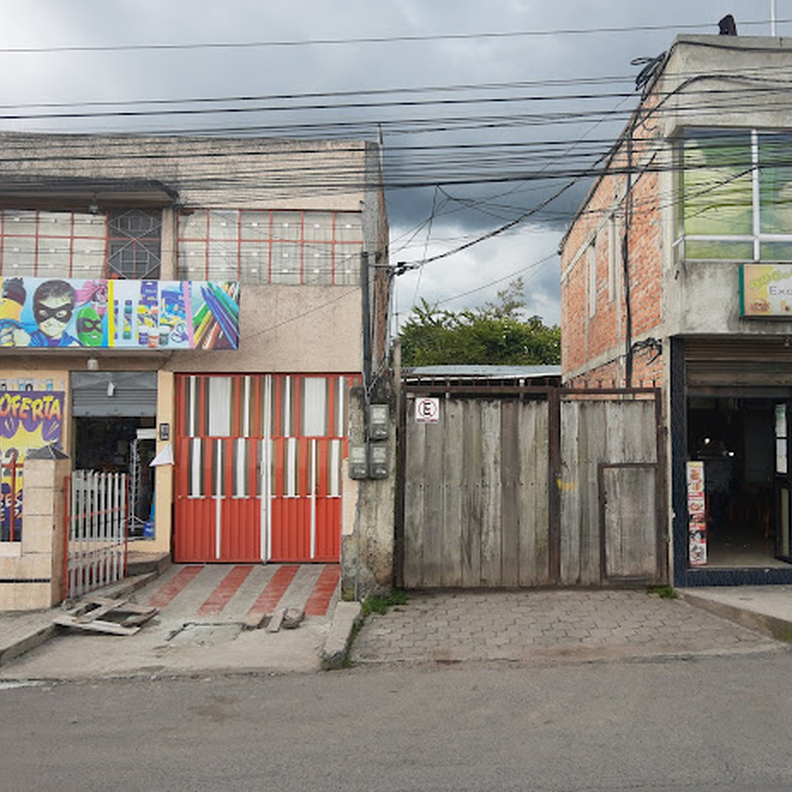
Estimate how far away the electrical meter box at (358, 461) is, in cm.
815.6
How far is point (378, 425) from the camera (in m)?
8.188
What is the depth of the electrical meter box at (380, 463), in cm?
817.2
